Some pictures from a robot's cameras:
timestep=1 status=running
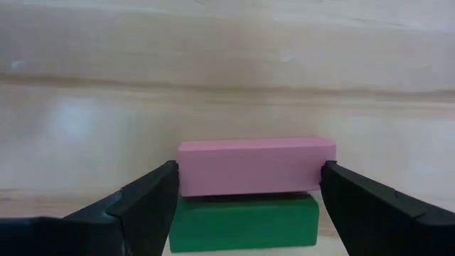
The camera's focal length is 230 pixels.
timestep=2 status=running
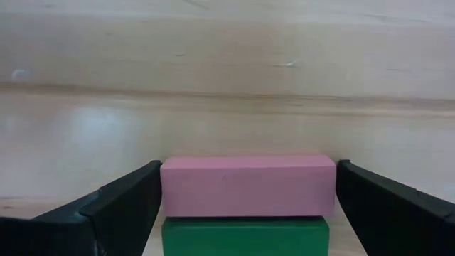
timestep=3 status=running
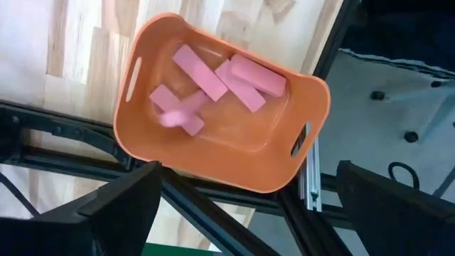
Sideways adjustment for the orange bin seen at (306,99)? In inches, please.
3.2 right
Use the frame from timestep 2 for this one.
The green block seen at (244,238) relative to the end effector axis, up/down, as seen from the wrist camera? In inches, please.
0.9 down
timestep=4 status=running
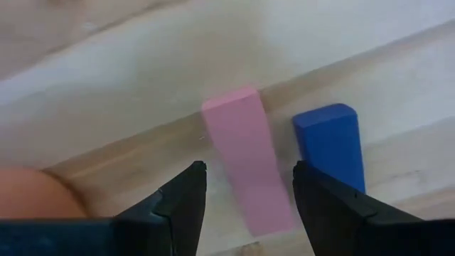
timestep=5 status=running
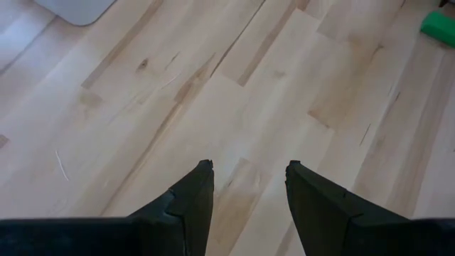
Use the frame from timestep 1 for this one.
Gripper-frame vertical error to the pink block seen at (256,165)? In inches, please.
0.2 up
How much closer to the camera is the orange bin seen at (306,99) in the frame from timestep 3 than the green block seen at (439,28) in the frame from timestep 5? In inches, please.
2.1
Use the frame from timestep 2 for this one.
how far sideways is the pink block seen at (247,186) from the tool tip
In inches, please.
0.1 left
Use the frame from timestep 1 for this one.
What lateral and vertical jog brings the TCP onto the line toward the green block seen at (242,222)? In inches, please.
0.2 left / 0.9 down
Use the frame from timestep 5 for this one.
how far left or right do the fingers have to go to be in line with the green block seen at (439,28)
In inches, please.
11.5 right
